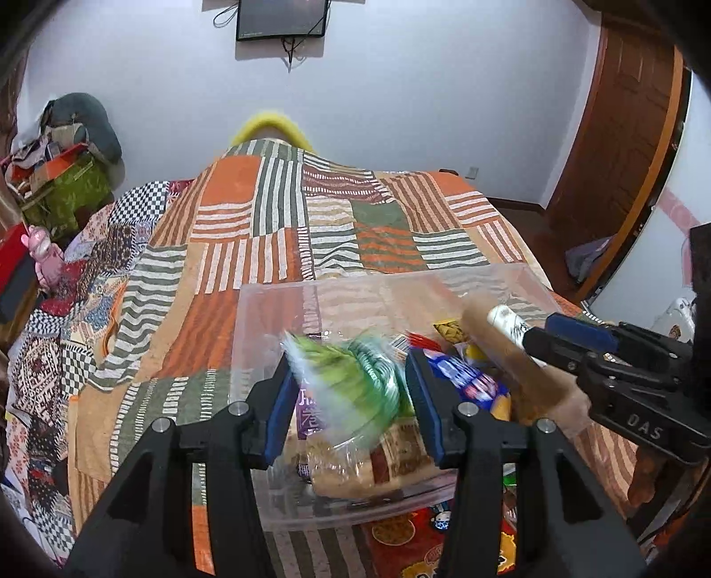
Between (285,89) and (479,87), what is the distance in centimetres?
107.7

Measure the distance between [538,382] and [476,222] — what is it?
46.2 cm

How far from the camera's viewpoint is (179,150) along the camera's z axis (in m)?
1.069

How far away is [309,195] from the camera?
51.0 centimetres

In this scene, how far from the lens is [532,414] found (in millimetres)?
135

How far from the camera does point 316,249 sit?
1.386 ft

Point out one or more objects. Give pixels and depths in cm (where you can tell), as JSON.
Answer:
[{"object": "blue snack packet", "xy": [467, 378], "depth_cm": 15.0}, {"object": "green pea snack bag", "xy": [351, 383]}, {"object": "clear plastic bin", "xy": [276, 311]}, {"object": "patchwork bedspread", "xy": [249, 231], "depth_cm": 44.5}]

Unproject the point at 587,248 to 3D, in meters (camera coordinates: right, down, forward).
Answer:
(1.456, -0.249, 1.248)

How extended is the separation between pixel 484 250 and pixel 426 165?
4.125ft

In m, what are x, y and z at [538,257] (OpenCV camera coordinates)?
(1.177, -0.197, 1.474)

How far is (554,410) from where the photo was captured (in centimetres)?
12.4

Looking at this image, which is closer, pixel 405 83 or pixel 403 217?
pixel 403 217

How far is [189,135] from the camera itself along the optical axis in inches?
40.79

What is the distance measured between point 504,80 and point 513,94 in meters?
0.128

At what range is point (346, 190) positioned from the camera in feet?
1.947

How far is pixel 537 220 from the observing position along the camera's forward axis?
1.828 meters

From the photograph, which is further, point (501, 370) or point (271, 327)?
point (271, 327)

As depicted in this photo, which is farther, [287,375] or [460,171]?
[460,171]
